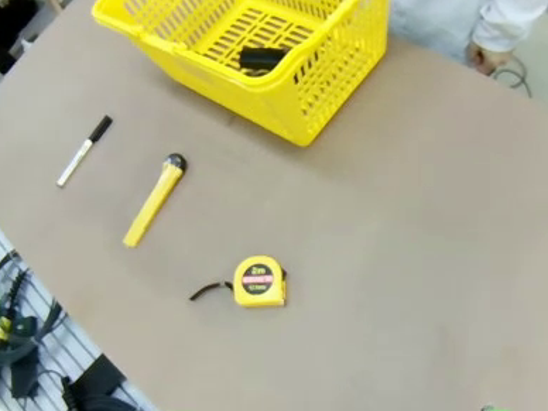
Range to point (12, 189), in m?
roughly 0.835 metres
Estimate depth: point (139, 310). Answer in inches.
roughly 25.6 inches
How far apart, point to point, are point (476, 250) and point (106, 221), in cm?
roughly 50.6 centimetres
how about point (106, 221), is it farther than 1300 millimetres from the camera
no
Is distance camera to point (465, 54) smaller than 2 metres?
yes
